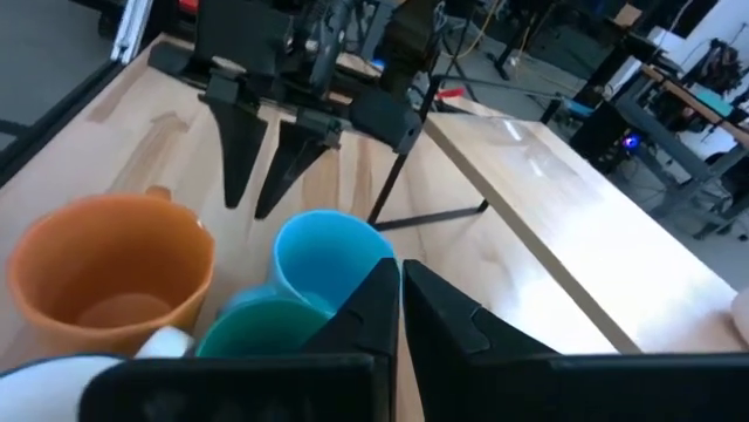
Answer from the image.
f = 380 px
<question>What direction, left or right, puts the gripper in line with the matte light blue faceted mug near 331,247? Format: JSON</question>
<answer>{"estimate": "left"}</answer>
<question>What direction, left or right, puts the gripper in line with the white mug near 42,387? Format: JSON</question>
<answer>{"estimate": "left"}</answer>
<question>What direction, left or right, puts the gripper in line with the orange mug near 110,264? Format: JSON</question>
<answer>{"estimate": "left"}</answer>
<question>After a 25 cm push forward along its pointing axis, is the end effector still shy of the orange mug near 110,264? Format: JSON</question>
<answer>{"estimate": false}</answer>
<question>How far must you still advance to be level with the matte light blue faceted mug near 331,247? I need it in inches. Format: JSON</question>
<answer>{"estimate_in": 6.1}</answer>
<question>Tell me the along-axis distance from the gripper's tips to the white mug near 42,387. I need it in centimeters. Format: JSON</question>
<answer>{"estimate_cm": 1.2}</answer>
